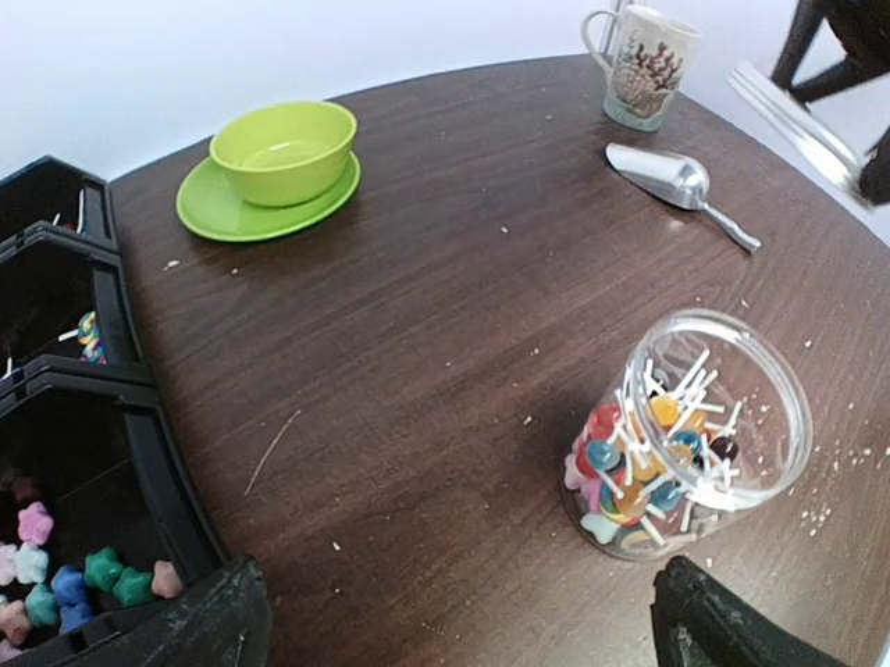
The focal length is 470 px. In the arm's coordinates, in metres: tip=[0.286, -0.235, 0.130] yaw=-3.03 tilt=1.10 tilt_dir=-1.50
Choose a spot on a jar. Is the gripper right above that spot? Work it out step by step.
Jar: at (697, 437)
Spot straight below the gripper: (437, 627)
Error right in the image ≈ 0.114 m
Error up in the image ≈ 0.073 m
Image right, in the arm's axes = (cos(yaw), sin(yaw)) = (cos(-3.03), sin(-3.03)) = (-0.994, -0.111)
Image up, in the arm's axes = (-sin(yaw), cos(yaw)) = (0.111, -0.994)
Move = error right * image right + error up * image up = 0.114 * (-0.994, -0.111) + 0.073 * (0.111, -0.994) = (-0.105, -0.085) m
New position = tip + move = (0.286, -0.235) + (-0.105, -0.085) = (0.181, -0.320) m
Distance to move = sqrt((-0.105)^2 + (-0.085)^2) = 0.135 m
Lined up (within 0.02 m)? 0.135 >= 0.02, so no
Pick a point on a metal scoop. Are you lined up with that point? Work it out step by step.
Metal scoop: at (672, 177)
Spot straight below the gripper: (437, 627)
Error right in the image ≈ 0.205 m
Error up in the image ≈ 0.352 m
Image right, in the arm's axes = (cos(yaw), sin(yaw)) = (cos(-3.03), sin(-3.03)) = (-0.994, -0.111)
Image up, in the arm's axes = (-sin(yaw), cos(yaw)) = (0.111, -0.994)
Move = error right * image right + error up * image up = 0.205 * (-0.994, -0.111) + 0.352 * (0.111, -0.994) = (-0.165, -0.373) m
New position = tip + move = (0.286, -0.235) + (-0.165, -0.373) = (0.121, -0.608) m
Distance to move = sqrt((-0.165)^2 + (-0.373)^2) = 0.408 m
Lined up (within 0.02 m)? 0.408 >= 0.02, so no
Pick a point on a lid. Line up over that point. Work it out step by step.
Lid: at (808, 135)
Spot straight below the gripper: (437, 627)
Error right in the image ≈ 0.114 m
Error up in the image ≈ 0.116 m
Image right, in the arm's axes = (cos(yaw), sin(yaw)) = (cos(-3.03), sin(-3.03)) = (-0.994, -0.111)
Image up, in the arm's axes = (-sin(yaw), cos(yaw)) = (0.111, -0.994)
Move = error right * image right + error up * image up = 0.114 * (-0.994, -0.111) + 0.116 * (0.111, -0.994) = (-0.100, -0.128) m
New position = tip + move = (0.286, -0.235) + (-0.100, -0.128) = (0.186, -0.363) m
Distance to move = sqrt((-0.100)^2 + (-0.128)^2) = 0.162 m
Lined up before moving (within 0.02 m)? 0.162 >= 0.02, so no
